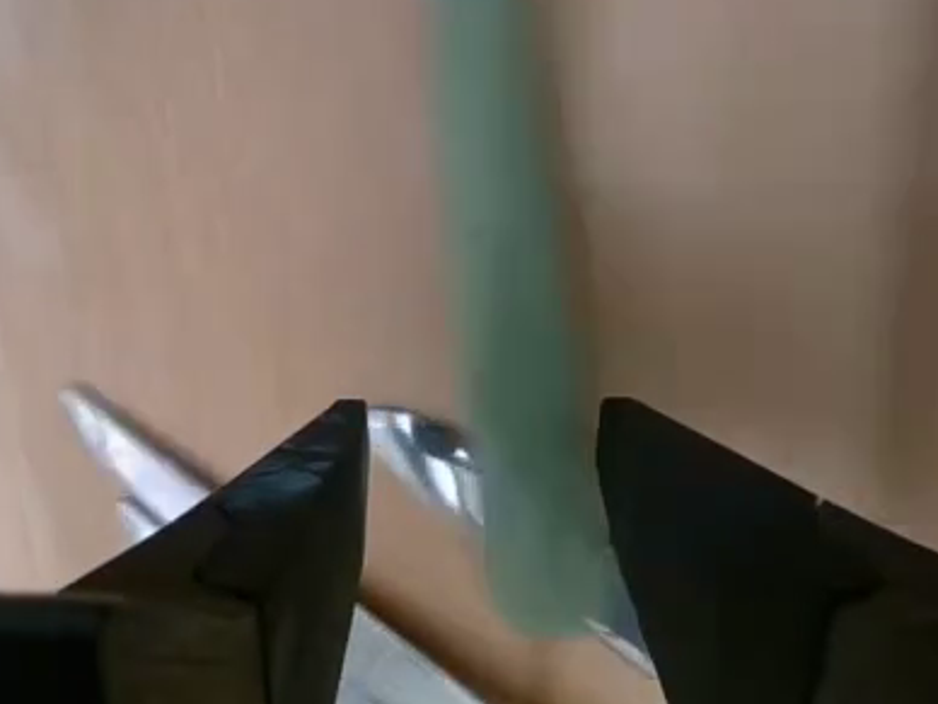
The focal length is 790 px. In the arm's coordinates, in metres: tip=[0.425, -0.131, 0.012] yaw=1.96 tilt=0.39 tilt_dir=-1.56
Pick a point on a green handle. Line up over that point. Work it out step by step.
Green handle: pixel (499, 303)
Spot straight below the gripper: (507, 416)
Error right in the picture ≈ -0.001 m
Error up in the picture ≈ 0.018 m
Picture right, in the arm's axes = (cos(yaw), sin(yaw)) = (cos(1.96), sin(1.96)) = (-0.379, 0.925)
Picture up, in the arm's axes = (-sin(yaw), cos(yaw)) = (-0.925, -0.379)
Move = error right × picture right + error up × picture up = -0.001 × (-0.379, 0.925) + 0.018 × (-0.925, -0.379) = (-0.016, -0.008) m
New position = tip + move = (0.425, -0.131) + (-0.016, -0.008) = (0.409, -0.139) m
Length of the move = √((-0.016)² + (-0.008)²) = 0.018 m
Lined up before moving (within 0.02 m)? 0.018 < 0.02, so yes
